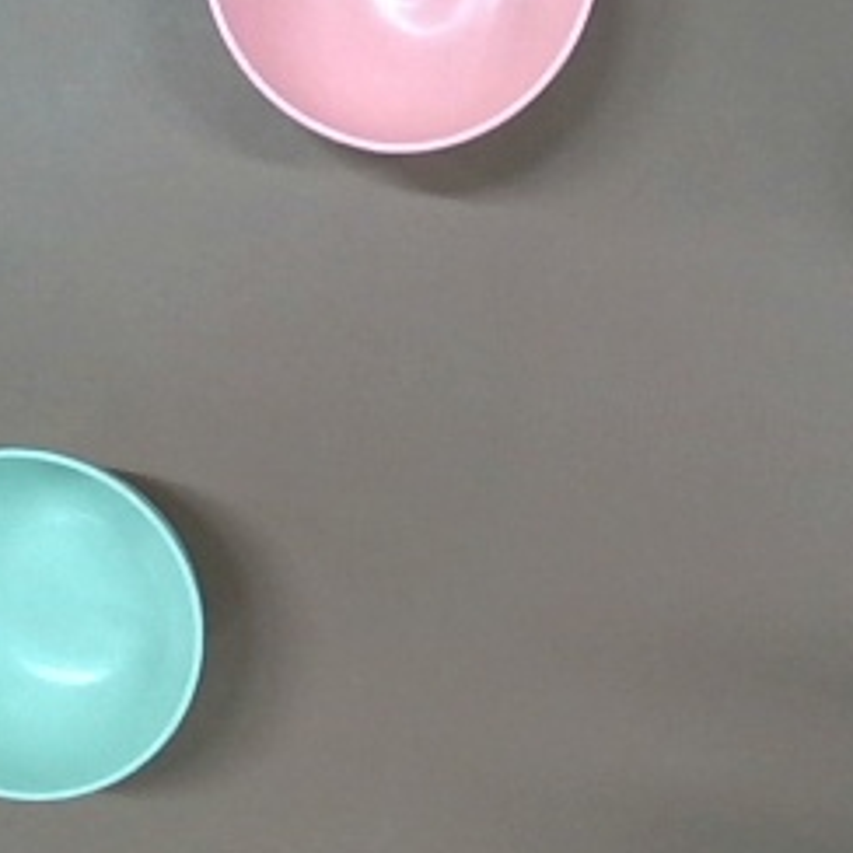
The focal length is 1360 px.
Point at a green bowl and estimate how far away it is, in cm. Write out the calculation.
Pixel: (22, 596)
Edges: (24, 452), (24, 798)
Apparent size = 798 - 452 = 346 px
True size ≈ 13.5 cm
Distance from the camera = focal length × true size / apparent size = 1360 × 13.5 / 346 = 53.1 cm
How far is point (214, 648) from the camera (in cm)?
55.8
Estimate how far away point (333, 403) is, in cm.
53.7
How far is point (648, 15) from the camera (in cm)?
50.5
